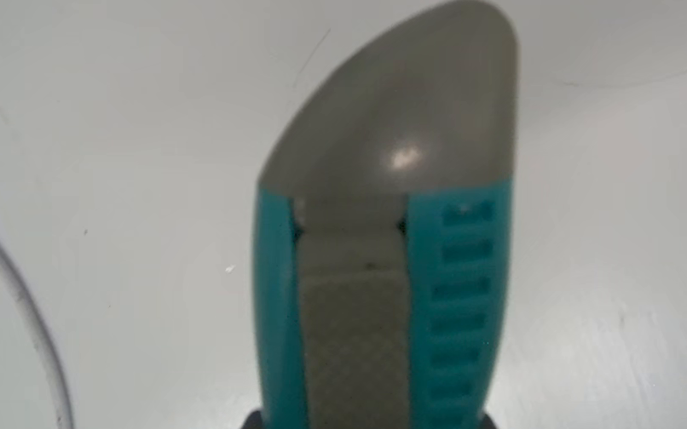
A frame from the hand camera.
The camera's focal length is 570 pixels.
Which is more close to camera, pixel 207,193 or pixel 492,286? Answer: pixel 492,286
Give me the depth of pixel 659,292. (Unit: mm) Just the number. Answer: 182
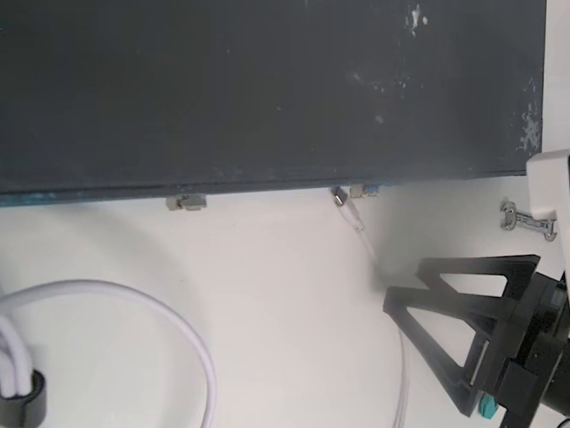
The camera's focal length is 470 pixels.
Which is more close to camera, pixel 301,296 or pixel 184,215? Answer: pixel 184,215
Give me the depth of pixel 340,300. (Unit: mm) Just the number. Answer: 285
